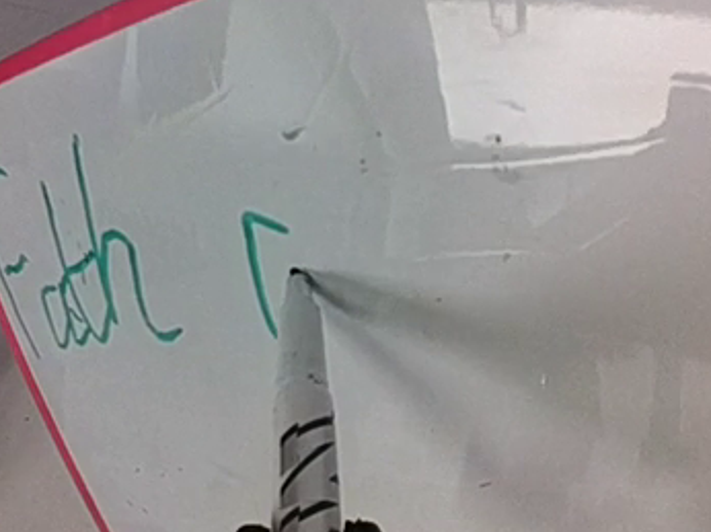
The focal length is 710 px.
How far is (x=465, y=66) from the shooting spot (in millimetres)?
108

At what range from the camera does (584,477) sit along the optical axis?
13.0 cm

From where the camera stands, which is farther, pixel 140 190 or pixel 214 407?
pixel 214 407

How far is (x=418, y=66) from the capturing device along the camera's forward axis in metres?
0.113

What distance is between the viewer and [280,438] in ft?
0.362

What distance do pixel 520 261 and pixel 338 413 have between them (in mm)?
62

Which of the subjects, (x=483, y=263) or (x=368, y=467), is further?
(x=368, y=467)

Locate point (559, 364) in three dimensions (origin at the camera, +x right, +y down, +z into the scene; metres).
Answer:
(0.037, 0.018, 0.123)

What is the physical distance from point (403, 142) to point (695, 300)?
56 millimetres

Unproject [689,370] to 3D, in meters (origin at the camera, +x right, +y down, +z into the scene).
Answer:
(0.056, 0.018, 0.110)

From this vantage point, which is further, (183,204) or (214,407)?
(214,407)

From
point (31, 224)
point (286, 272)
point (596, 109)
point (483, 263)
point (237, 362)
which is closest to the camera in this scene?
point (596, 109)

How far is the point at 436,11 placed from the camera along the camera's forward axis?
0.348 ft

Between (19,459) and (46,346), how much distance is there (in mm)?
333

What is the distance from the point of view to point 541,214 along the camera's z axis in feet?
0.369

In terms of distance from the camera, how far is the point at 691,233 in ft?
0.328

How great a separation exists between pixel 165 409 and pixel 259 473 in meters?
0.035

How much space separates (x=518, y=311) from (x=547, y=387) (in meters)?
0.016

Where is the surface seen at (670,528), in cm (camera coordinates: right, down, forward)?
(6.2, 5.2, 12.4)

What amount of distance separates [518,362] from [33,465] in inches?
18.50

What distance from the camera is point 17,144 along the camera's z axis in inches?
7.44

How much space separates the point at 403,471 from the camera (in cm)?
15.6

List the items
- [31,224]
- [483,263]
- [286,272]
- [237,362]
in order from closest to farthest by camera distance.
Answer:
1. [483,263]
2. [286,272]
3. [237,362]
4. [31,224]
